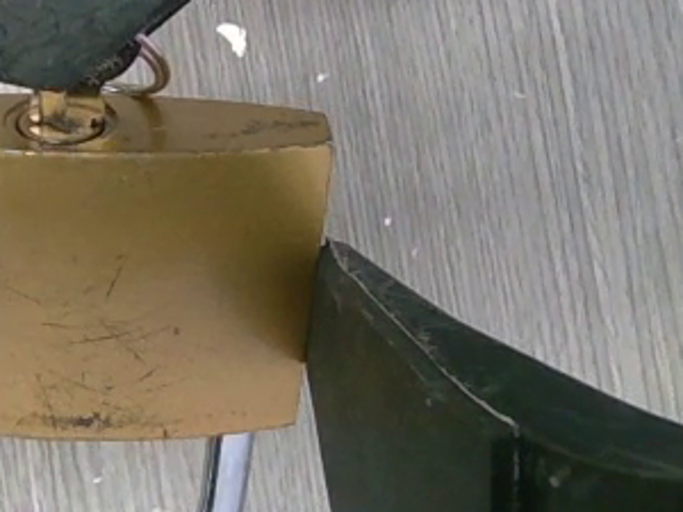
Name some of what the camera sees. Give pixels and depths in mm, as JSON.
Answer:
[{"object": "brass padlock", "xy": [78, 267], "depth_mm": 129}, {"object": "key", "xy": [62, 117], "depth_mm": 123}]

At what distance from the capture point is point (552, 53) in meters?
0.295

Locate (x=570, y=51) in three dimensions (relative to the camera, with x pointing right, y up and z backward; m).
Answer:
(0.063, 0.059, -0.296)

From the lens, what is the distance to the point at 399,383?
0.352 ft

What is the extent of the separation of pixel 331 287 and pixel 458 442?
1.78 inches

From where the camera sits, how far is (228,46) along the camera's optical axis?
0.276 metres

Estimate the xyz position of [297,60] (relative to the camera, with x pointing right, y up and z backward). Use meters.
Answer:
(-0.013, 0.055, -0.281)

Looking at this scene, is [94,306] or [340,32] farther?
[340,32]

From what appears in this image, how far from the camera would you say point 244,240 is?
133 millimetres

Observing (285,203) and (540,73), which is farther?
(540,73)

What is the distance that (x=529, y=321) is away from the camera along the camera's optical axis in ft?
0.995

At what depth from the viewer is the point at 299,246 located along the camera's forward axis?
13.7 cm

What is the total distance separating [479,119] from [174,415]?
17.1 centimetres

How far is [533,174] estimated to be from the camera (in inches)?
11.75

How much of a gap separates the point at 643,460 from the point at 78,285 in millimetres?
78

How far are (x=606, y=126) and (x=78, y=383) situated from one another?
0.203 meters

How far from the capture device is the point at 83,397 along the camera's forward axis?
0.464 ft
